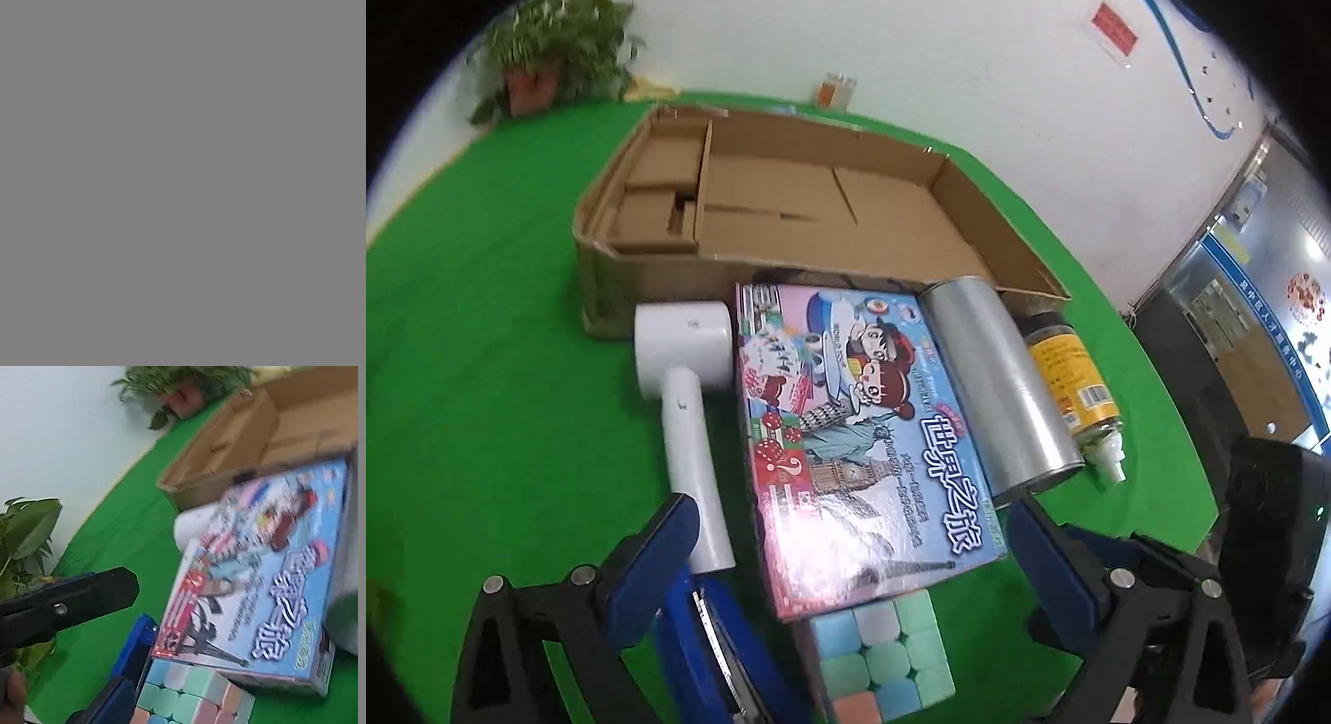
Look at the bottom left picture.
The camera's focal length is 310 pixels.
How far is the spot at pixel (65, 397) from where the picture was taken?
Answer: Roughly 89.4 cm from the viewpoint.
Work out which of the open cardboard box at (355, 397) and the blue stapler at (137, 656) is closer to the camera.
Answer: That would be the blue stapler.
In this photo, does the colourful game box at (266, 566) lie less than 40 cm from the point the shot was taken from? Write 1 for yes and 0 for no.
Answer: 1
